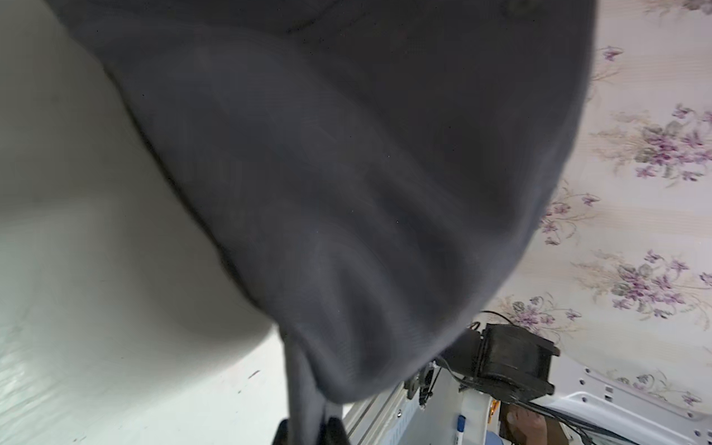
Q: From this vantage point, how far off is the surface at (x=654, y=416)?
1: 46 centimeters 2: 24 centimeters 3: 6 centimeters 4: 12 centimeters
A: 1
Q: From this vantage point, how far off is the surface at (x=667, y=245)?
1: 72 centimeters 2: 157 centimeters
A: 1
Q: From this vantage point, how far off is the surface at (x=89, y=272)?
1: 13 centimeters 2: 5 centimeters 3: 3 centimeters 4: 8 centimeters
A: 1
